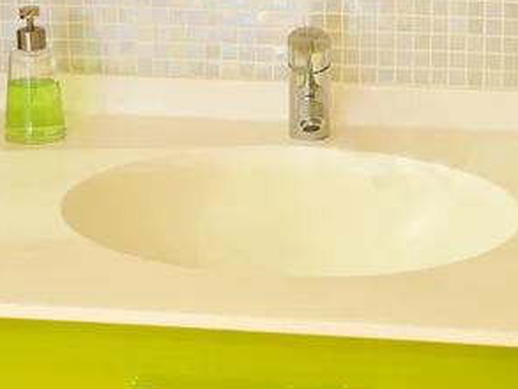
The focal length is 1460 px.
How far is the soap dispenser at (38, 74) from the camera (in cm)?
193.5
